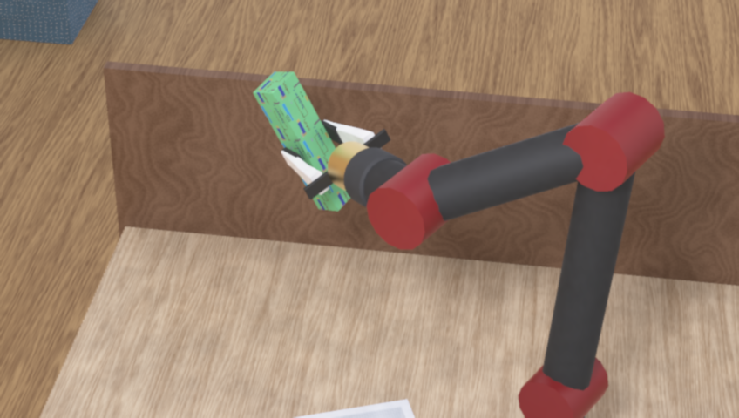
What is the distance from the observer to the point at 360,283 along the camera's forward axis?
2313 mm

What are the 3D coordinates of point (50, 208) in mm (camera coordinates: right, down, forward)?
(-837, -1, 4027)

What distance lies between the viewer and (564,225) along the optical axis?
230.4cm

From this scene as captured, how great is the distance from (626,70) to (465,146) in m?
2.51

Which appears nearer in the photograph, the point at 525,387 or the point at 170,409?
the point at 525,387

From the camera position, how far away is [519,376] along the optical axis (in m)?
2.15

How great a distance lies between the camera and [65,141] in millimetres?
4287

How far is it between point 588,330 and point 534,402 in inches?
5.26

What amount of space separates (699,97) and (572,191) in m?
2.39

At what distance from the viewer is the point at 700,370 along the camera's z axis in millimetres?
2166

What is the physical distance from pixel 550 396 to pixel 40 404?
1.86 m

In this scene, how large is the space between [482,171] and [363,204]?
0.17 meters

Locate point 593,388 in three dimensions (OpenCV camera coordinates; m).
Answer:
(0.271, 0.218, 1.864)

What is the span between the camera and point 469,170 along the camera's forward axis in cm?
167.7

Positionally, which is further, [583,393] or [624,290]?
[624,290]

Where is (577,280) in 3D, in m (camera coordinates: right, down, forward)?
(0.236, 0.082, 1.743)

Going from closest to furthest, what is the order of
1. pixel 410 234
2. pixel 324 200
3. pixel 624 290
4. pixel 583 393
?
1. pixel 410 234
2. pixel 583 393
3. pixel 324 200
4. pixel 624 290

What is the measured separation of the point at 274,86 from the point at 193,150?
1.484 feet

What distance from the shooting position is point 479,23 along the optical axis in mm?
4877

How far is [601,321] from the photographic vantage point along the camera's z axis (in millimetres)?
1793

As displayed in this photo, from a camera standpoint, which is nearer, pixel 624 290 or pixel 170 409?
pixel 170 409

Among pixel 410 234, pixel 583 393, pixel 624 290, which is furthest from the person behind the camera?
pixel 624 290

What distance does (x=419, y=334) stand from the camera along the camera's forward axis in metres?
2.22
